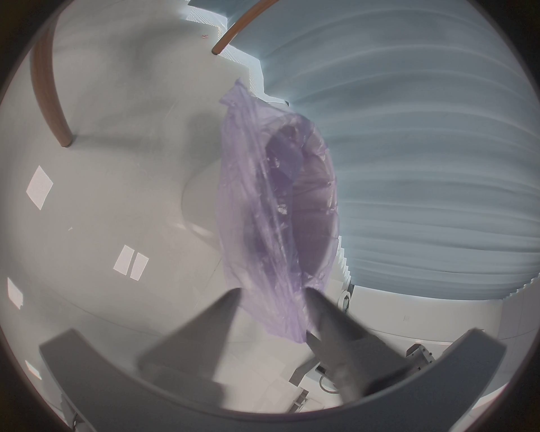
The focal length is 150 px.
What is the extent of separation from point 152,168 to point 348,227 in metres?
1.013

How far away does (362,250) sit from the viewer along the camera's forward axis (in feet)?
3.394

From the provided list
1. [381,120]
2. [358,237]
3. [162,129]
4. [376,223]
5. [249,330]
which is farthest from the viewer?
[358,237]

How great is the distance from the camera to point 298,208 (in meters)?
0.264

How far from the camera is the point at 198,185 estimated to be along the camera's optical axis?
29.6 centimetres

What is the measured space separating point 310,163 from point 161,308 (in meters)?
0.415

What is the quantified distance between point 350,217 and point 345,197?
20.5cm

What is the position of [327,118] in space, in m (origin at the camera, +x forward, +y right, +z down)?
(0.391, 0.182, -0.311)

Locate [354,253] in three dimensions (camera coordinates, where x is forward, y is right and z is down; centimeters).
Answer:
(113.2, 72.8, 31.7)

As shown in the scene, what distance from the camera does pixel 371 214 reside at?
69.6cm

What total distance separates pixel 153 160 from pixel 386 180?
79.1 cm

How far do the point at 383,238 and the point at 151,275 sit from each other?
1117 millimetres

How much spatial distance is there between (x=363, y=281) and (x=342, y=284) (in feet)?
1.433

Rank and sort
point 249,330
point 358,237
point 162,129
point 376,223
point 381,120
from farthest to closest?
point 358,237
point 376,223
point 249,330
point 381,120
point 162,129

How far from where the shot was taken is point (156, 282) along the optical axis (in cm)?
23.3

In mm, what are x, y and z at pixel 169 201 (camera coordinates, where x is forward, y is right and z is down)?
(252, -199, -30)

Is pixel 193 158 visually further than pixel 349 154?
No

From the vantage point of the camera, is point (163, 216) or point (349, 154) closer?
point (163, 216)

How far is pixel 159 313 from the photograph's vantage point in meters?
0.228

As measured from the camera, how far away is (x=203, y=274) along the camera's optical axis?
317mm

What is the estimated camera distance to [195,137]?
27.3 centimetres

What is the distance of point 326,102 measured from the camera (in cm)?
36.9

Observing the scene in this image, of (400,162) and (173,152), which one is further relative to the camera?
(400,162)
